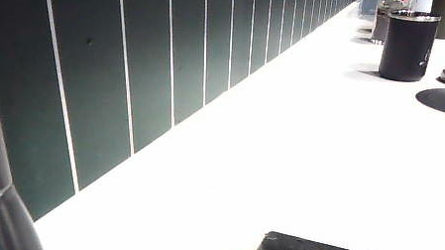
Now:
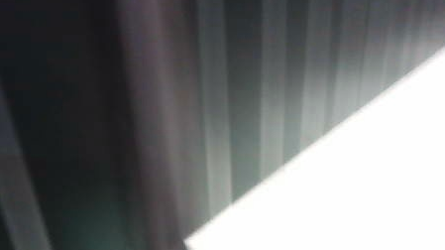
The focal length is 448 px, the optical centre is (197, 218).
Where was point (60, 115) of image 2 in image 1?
out of view
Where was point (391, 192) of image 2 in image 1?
[245, 155]
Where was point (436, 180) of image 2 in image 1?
[283, 142]
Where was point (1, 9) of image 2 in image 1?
out of view
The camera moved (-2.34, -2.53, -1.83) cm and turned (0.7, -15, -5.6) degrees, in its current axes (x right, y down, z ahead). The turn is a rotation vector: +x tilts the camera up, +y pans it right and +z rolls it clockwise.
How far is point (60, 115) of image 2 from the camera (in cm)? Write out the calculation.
Same point in image 1: out of view, so can't triangulate
Depth ≈ 21.2 cm
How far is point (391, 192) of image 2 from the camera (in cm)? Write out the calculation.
Same point in image 1: (245, 155)
Lens distortion: small
Without the rotation = (245, 155) rotated by (-0.7, 15, 5.6) degrees = (376, 168)
Shift in y = 168 − 192 = -24 px
Pixels from centre = 168 − 218 = -50 px
Depth = (focal length × move down − pixels from centre × move ahead) / shift = (448 × (-2.53) − (-50) × (-1.83)) / (-24) = (-1133.44 − 91.5) / (-24) = -1224.94 / (-24) = 51.0 cm
